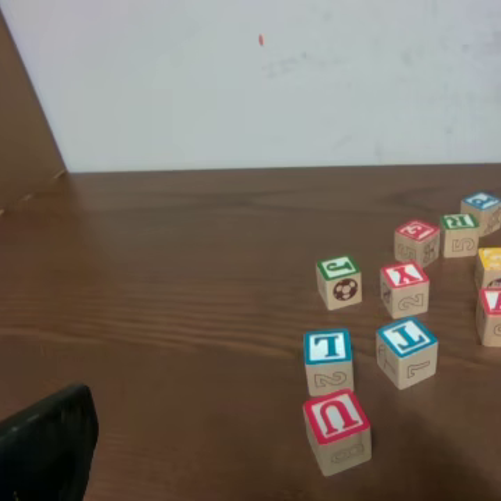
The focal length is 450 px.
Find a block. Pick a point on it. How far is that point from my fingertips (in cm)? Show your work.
Where the fingertips would meet: at (304, 411), depth ≈ 9.5 cm
Block: at (338, 426), depth ≈ 24.5 cm
Forward = object depth − fingertip depth = 24.5 − 9.5 = 15.0 cm
Right of the fingertips ≈ 1.7 cm
Down from the fingertips ≈ 6.1 cm
Straight-line distance = √(forward² + right² + down²) = √(15.0² + 1.7² + 6.1²) = 16.3 cm
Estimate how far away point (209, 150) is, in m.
0.653
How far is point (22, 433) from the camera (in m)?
0.074
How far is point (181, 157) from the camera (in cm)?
66.7
